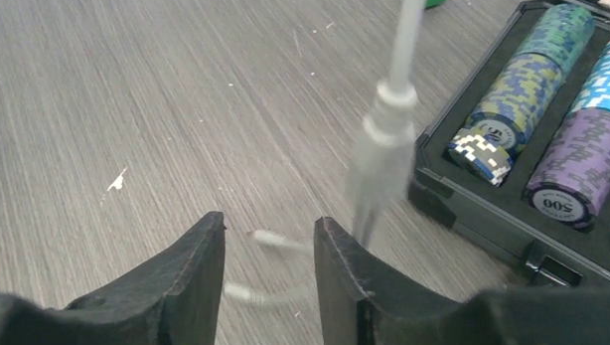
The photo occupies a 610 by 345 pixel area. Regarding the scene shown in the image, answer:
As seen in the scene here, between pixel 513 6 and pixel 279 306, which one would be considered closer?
pixel 279 306

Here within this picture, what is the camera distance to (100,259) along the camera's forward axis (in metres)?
0.286

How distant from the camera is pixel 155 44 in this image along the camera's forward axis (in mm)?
398

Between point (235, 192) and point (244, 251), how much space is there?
47mm

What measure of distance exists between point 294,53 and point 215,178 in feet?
0.486

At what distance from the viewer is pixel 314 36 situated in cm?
40.9

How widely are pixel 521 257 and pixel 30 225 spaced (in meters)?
0.332

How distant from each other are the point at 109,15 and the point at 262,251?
29.8cm

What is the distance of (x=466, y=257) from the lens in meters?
0.297

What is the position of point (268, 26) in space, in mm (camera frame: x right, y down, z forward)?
(-36, -141, 415)

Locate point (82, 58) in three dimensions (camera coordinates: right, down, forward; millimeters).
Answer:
(-207, -107, 386)

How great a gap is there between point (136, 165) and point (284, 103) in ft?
0.429

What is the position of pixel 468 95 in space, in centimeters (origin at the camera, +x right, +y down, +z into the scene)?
(11.3, -5.3, 30.7)

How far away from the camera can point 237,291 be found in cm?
27.8

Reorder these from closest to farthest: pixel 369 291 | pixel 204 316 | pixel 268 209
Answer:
pixel 369 291, pixel 204 316, pixel 268 209

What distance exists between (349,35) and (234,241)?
229mm

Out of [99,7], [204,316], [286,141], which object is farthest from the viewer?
[99,7]

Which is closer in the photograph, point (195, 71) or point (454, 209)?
point (454, 209)

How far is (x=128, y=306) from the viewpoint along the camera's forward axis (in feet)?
0.223

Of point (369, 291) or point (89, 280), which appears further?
point (89, 280)

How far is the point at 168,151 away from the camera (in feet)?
1.098

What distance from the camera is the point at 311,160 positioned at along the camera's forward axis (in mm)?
335

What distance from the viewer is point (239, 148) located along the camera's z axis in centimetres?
33.9
